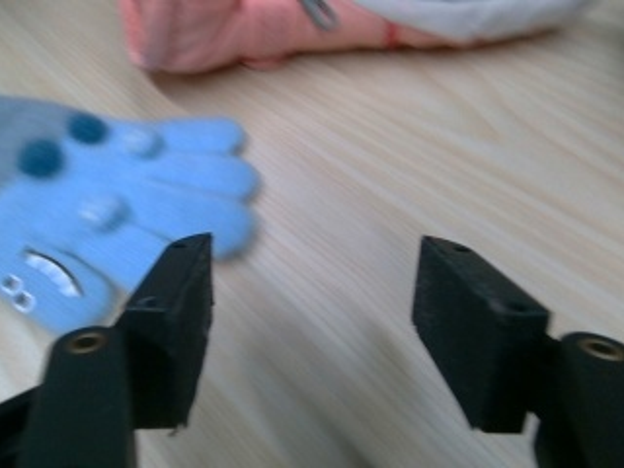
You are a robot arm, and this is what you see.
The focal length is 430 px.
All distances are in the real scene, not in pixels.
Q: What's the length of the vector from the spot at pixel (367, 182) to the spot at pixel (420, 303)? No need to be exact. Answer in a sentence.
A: The segment joining the spot at pixel (367, 182) and the spot at pixel (420, 303) has a length of 6 centimetres.
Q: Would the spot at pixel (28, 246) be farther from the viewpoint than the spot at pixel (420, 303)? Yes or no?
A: yes
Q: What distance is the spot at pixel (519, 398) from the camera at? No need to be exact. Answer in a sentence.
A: Measured from the camera, the spot at pixel (519, 398) is 7 centimetres away.
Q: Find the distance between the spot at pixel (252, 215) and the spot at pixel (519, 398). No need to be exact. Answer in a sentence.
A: The distance from the spot at pixel (252, 215) to the spot at pixel (519, 398) is 9 centimetres.
